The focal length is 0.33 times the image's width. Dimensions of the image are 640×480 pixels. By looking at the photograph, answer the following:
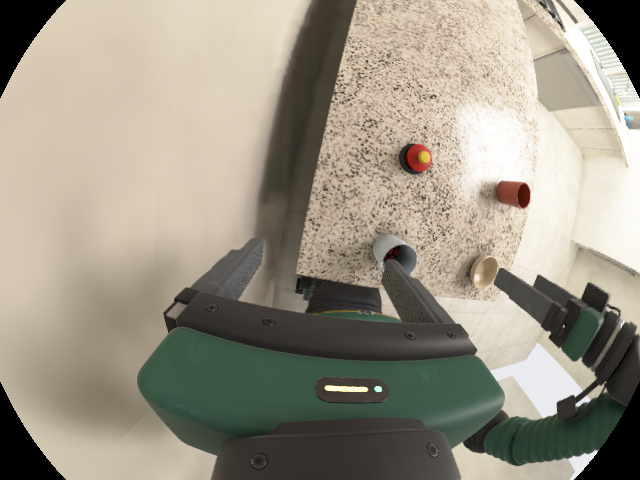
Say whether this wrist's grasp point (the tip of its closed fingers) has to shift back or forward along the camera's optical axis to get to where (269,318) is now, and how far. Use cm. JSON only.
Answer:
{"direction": "back", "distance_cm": 11.9}

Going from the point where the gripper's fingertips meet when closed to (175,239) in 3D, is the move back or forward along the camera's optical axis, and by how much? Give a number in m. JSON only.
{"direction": "forward", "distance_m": 0.064}

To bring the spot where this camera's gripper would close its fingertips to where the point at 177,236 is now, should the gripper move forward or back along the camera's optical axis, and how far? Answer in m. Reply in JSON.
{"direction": "forward", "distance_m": 0.068}

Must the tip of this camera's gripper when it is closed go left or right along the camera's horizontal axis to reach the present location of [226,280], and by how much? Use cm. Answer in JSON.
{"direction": "left", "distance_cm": 5.3}

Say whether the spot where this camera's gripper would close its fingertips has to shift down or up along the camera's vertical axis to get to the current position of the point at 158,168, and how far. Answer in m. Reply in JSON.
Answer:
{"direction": "up", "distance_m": 0.100}

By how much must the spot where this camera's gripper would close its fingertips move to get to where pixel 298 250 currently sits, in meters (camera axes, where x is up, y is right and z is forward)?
(-0.056, -0.158, 1.322)

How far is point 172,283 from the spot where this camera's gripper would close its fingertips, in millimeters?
235

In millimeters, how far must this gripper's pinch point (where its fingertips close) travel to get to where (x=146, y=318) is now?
238

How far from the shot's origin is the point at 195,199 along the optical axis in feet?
0.93

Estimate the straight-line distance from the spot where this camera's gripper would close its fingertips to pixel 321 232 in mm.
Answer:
338

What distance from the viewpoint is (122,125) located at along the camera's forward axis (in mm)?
107

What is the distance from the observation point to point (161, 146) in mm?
173

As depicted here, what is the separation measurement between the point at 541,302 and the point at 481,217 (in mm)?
486

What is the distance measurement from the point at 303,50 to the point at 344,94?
485 millimetres

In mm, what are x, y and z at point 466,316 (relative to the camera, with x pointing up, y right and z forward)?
(-791, 1515, 1714)

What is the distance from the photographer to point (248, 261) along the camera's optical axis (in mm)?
137

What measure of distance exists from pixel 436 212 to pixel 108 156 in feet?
2.08

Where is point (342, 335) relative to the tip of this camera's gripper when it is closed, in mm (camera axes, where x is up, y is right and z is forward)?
(-12, 3, -121)

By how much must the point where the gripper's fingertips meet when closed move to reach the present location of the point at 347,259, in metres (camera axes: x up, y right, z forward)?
(-0.031, 0.067, 0.356)

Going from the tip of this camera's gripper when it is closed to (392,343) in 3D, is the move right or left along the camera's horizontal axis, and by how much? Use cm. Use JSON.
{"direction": "right", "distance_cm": 2.0}
